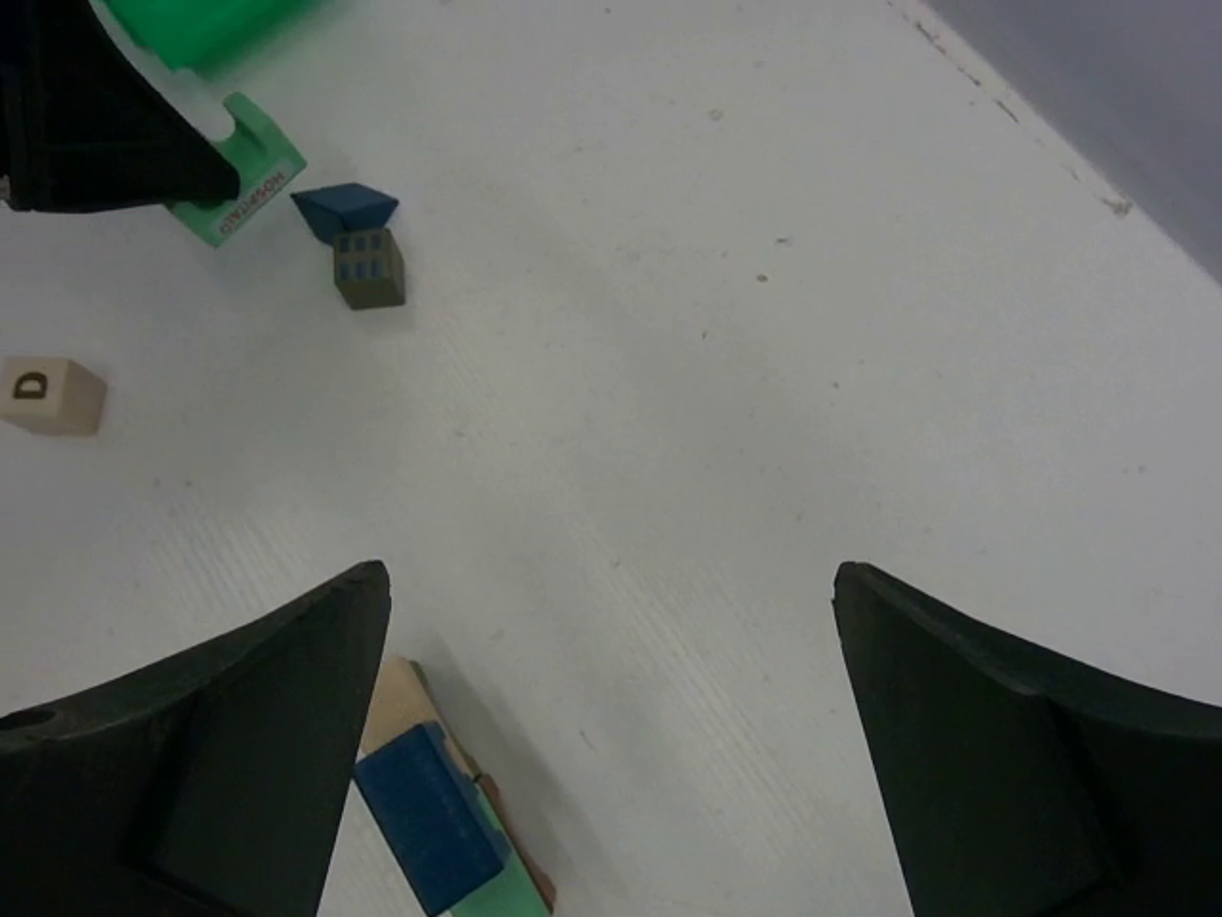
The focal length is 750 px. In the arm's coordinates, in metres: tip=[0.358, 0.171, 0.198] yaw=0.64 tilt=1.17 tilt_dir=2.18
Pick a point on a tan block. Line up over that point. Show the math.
Tan block: pixel (52, 396)
Going straight down, the gripper lands at: (591, 636)
Offset right in the image ≈ -0.247 m
Offset up in the image ≈ 0.102 m
Image right, in the arm's axes = (cos(yaw), sin(yaw)) = (cos(0.64), sin(0.64)) = (0.802, 0.597)
Image up, in the arm's axes = (-sin(yaw), cos(yaw)) = (-0.597, 0.802)
Move = offset right · image right + offset up · image up = -0.247 · (0.802, 0.597) + 0.102 · (-0.597, 0.802) = (-0.259, -0.066) m
Goal = tip + move = (0.358, 0.171) + (-0.259, -0.066) = (0.099, 0.105) m
Distance to move = √((-0.259)² + (-0.066)²) = 0.267 m
Lined up already (within 0.02 m)? 0.267 ≥ 0.02, so no
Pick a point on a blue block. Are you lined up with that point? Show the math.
Blue block: pixel (451, 851)
Going straight down, the gripper lands at: (591, 636)
Offset right in the image ≈ -0.049 m
Offset up in the image ≈ -0.077 m
Image right, in the arm's axes = (cos(yaw), sin(yaw)) = (cos(0.64), sin(0.64)) = (0.802, 0.597)
Image up, in the arm's axes = (-sin(yaw), cos(yaw)) = (-0.597, 0.802)
Move = offset right · image right + offset up · image up = -0.049 · (0.802, 0.597) + (-0.077) · (-0.597, 0.802) = (0.007, -0.091) m
Goal = tip + move = (0.358, 0.171) + (0.007, -0.091) = (0.365, 0.080) m
Distance to move = √(0.007² + (-0.091)²) = 0.091 m
Lined up (within 0.02 m)? 0.091 ≥ 0.02, so no
